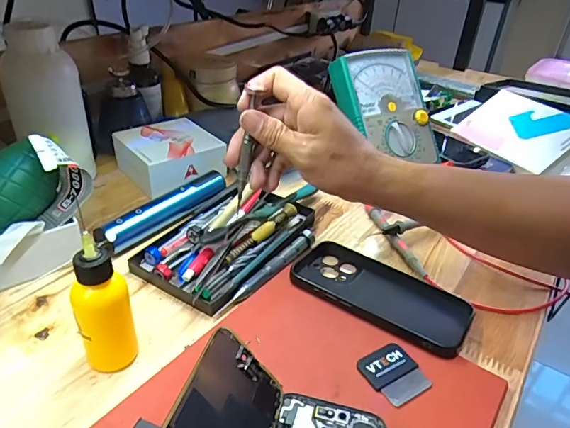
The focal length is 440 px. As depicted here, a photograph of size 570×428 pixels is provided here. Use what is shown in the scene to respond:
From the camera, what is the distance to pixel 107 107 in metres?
0.562

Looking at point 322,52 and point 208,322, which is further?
point 322,52

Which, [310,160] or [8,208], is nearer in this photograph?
[310,160]

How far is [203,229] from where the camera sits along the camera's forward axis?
0.410 metres

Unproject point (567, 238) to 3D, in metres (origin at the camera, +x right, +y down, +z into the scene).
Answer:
(0.215, 0.019, 0.338)

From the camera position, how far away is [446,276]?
16.66 inches

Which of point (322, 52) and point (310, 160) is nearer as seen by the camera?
point (310, 160)

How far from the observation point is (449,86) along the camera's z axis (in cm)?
88.1

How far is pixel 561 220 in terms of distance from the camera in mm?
334

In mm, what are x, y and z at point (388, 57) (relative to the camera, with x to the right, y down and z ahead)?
(124, -189, 532)

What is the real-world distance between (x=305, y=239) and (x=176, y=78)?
13.95 inches

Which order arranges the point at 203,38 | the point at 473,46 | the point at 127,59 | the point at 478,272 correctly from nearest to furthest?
1. the point at 478,272
2. the point at 127,59
3. the point at 203,38
4. the point at 473,46

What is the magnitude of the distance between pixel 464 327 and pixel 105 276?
275mm

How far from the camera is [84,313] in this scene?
0.925 ft

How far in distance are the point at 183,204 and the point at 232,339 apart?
228 millimetres

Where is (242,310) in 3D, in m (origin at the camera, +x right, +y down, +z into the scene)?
(-0.034, 0.078, 0.356)

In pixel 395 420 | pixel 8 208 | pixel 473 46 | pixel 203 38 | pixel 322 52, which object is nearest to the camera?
pixel 395 420

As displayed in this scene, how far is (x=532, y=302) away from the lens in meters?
0.397

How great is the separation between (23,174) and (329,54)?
0.807 m

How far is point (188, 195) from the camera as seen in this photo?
46.6 centimetres

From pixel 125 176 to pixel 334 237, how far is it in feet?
0.880

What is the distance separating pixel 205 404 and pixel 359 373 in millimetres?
123

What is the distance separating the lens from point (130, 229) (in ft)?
1.378
